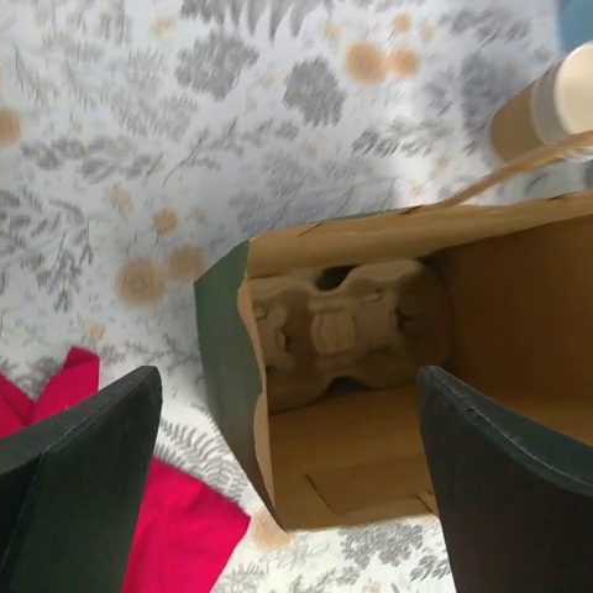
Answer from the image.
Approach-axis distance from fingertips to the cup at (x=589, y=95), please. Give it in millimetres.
312 mm.
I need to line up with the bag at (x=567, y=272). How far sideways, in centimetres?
Right: 16.1 cm.
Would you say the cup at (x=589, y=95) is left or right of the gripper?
Right.
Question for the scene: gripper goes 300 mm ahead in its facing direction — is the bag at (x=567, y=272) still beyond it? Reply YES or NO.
NO.
